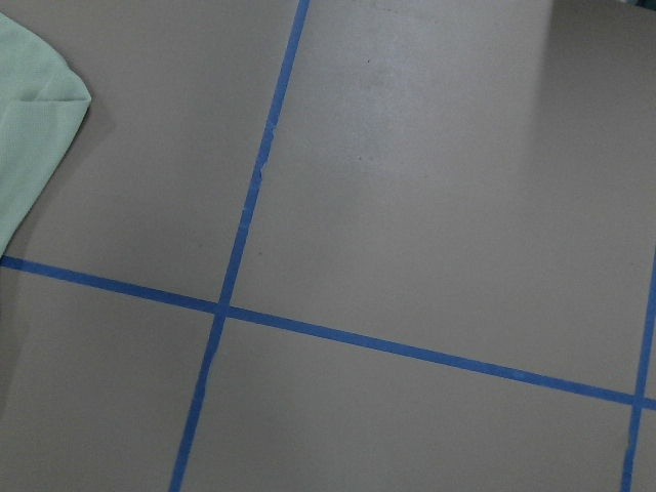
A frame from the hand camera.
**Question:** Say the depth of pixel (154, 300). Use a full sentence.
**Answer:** By my estimate, pixel (154, 300) is 16.5 inches from the camera.

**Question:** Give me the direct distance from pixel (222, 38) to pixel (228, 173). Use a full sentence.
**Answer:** The direct distance between pixel (222, 38) and pixel (228, 173) works out to 5.2 inches.

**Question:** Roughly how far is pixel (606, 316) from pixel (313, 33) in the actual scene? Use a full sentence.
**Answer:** The distance from pixel (606, 316) to pixel (313, 33) is 15.5 inches.

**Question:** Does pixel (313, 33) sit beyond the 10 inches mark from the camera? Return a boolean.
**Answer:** true

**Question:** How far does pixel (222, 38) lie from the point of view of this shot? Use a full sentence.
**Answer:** The distance from the camera to pixel (222, 38) is 17.9 inches.

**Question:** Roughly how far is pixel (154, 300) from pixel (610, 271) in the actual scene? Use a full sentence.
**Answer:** The actual distance between pixel (154, 300) and pixel (610, 271) is close to 17.0 inches.

